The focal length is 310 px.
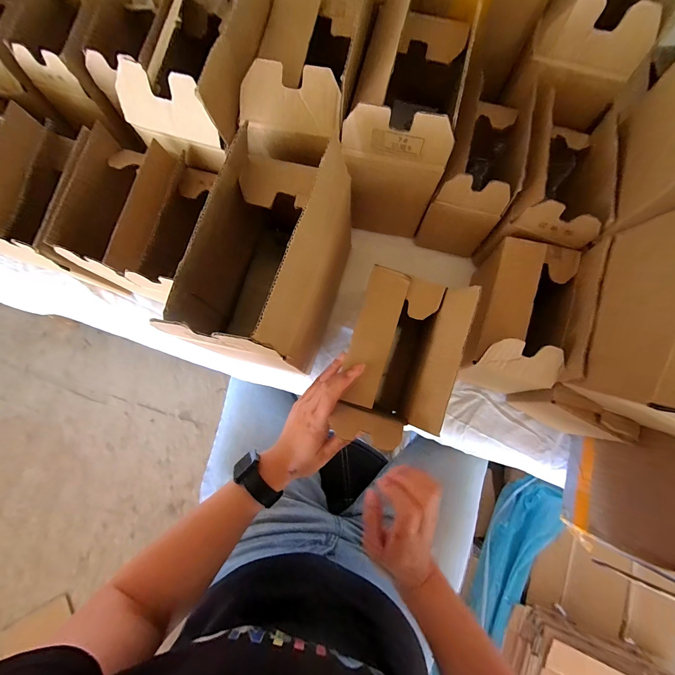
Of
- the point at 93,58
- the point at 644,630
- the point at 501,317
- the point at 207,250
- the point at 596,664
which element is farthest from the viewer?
the point at 644,630

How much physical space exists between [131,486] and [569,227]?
4.451 feet

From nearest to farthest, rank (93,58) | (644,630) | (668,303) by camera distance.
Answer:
(668,303)
(93,58)
(644,630)

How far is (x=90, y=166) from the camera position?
0.399 metres

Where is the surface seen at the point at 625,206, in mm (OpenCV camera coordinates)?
(315, -144, 339)

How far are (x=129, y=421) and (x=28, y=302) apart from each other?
512mm

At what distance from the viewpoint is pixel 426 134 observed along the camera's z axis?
32.9 cm

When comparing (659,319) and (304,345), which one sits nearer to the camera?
(659,319)

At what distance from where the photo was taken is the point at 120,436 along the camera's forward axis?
3.520 ft

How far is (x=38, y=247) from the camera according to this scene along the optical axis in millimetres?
365

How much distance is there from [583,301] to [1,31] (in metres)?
0.815

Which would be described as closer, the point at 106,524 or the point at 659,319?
the point at 659,319

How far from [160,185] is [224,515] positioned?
0.412m

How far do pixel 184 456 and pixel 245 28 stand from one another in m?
1.109

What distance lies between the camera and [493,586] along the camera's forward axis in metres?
0.644

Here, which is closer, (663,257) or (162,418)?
(663,257)

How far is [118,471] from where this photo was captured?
105.8cm

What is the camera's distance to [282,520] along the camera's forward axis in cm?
47.6

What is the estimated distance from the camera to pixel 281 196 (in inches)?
14.26

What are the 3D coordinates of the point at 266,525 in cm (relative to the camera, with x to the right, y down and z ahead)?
(-10.8, 28.4, 46.8)

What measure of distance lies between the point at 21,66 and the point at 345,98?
1.602 ft

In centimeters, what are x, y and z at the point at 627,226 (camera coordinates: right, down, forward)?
(30.2, -11.6, 32.3)

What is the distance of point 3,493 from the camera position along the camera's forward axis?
3.452 ft
